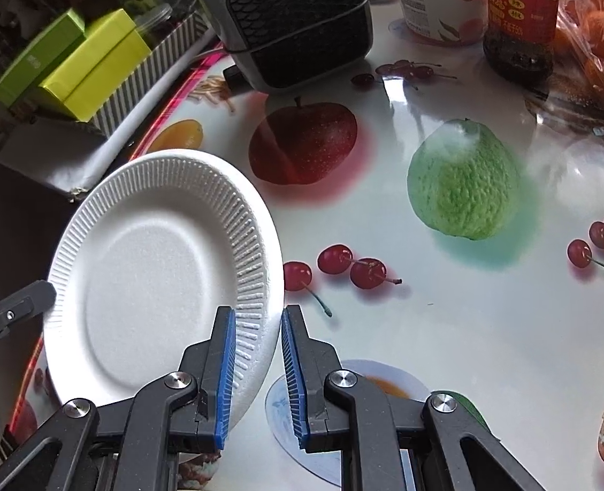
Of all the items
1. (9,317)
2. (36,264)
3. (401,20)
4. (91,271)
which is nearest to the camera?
(9,317)

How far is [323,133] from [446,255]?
123mm

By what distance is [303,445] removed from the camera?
2.79 inches

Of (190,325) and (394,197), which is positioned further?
(394,197)

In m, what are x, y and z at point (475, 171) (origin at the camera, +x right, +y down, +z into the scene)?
(0.111, -0.045, 0.183)

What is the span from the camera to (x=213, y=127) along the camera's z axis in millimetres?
267

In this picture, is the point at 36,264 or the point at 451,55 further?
the point at 36,264

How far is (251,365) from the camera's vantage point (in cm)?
12.5

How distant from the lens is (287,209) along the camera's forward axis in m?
0.21

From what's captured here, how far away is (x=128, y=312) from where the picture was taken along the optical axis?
16.3 cm

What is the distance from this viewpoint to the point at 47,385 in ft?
0.67

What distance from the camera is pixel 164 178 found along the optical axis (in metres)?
0.17

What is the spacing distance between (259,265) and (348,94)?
17.3cm

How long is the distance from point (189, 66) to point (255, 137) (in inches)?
7.38

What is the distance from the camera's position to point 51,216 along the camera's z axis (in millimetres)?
861

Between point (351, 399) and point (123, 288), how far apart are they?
149 mm

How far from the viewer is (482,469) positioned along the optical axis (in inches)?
2.12

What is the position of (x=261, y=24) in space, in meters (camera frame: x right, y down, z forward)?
(-0.022, -0.148, 0.185)

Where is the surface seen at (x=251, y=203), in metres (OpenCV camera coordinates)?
(-0.022, -0.019, 0.145)

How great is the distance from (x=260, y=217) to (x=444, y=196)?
11.3cm

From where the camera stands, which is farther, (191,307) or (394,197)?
(394,197)

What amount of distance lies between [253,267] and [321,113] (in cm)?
15.3

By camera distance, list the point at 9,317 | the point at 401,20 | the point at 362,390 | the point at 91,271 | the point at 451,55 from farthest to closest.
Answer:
the point at 401,20 → the point at 451,55 → the point at 91,271 → the point at 9,317 → the point at 362,390
